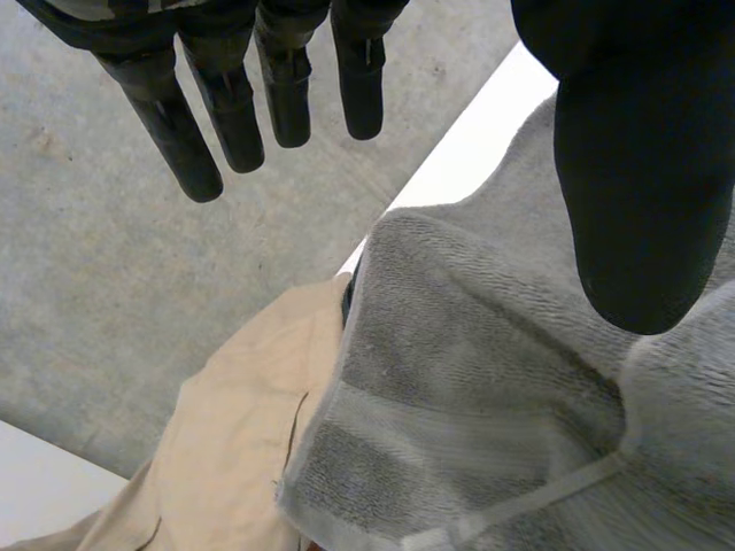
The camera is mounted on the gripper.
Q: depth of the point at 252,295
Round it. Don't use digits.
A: sixty-eight centimetres
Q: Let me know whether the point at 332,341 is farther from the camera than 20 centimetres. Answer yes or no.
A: yes
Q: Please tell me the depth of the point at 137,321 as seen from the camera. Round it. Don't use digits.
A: sixty-three centimetres
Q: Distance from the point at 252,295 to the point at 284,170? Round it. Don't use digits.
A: nineteen centimetres
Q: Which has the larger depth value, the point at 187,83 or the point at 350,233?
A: the point at 350,233
